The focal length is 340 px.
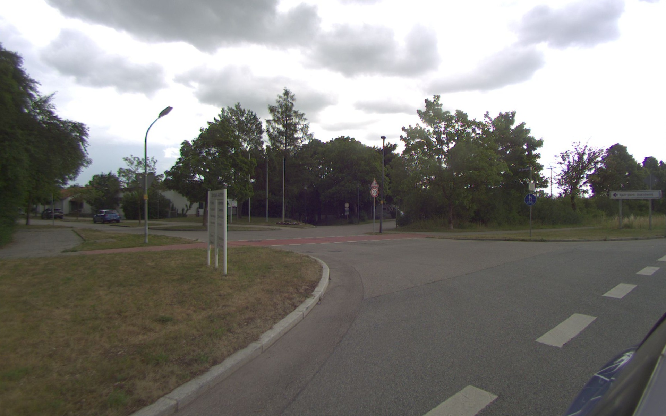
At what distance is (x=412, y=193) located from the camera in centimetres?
2885

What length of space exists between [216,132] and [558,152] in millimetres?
34708

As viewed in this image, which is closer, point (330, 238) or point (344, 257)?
point (344, 257)

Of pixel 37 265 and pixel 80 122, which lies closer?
pixel 37 265

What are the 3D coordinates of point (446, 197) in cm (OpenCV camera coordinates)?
(957, -51, 2792)

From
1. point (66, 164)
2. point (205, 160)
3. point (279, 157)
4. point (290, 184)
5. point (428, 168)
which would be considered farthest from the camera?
point (279, 157)

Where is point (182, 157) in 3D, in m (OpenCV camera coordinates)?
(-12.28, -3.78, 28.87)

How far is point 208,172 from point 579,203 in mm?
37215

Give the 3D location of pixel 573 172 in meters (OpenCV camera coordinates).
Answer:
(25.52, -3.12, 35.90)

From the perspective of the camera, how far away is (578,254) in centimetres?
1039

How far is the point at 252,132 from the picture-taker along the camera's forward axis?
3903cm

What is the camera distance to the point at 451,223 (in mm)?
26065

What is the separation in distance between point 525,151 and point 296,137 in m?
24.6

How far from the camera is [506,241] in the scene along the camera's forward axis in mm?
14945

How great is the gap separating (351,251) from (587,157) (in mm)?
35097

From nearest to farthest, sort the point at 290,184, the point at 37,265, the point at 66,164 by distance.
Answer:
1. the point at 37,265
2. the point at 66,164
3. the point at 290,184

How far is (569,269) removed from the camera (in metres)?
8.01

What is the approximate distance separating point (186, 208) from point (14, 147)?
34361mm

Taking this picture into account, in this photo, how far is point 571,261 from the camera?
9.18 metres

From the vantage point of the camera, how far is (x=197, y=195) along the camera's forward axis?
85.1 feet

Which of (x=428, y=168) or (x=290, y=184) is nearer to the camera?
(x=428, y=168)

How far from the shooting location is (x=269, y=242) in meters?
15.7

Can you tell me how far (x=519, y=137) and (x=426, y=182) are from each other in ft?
30.5
